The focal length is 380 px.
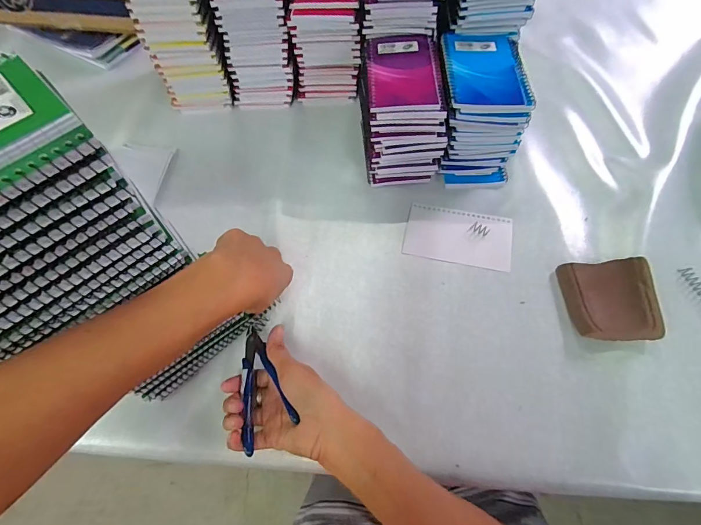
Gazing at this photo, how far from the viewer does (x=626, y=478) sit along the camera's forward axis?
34.5 centimetres

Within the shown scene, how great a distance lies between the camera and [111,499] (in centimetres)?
108.6

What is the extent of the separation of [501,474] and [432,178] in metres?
0.359

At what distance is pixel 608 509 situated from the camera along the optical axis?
40.29 inches

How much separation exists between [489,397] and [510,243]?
0.190m

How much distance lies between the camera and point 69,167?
18.7cm

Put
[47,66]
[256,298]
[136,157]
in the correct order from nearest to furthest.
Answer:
1. [256,298]
2. [136,157]
3. [47,66]

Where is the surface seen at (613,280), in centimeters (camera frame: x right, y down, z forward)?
(28.8, 1.9, 41.2)

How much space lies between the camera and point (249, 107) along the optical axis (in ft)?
1.991

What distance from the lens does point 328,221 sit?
0.495m

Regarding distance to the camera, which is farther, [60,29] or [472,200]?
[60,29]

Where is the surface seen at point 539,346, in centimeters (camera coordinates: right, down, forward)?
(20.4, 9.0, 40.5)

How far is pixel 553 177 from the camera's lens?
1.668 ft

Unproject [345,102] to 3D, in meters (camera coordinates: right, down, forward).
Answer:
(-0.008, -0.252, 0.591)

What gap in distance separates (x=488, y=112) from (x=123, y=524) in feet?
4.487

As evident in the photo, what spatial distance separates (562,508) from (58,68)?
1.541m

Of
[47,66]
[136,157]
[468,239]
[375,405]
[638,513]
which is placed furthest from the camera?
[638,513]

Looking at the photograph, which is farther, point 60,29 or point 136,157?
point 60,29

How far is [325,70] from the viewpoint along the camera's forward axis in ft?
1.846

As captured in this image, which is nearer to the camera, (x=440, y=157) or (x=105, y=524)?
(x=440, y=157)

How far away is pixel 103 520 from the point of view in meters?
1.065

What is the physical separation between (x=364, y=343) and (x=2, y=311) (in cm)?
30.1

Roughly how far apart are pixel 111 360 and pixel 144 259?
7.2 cm
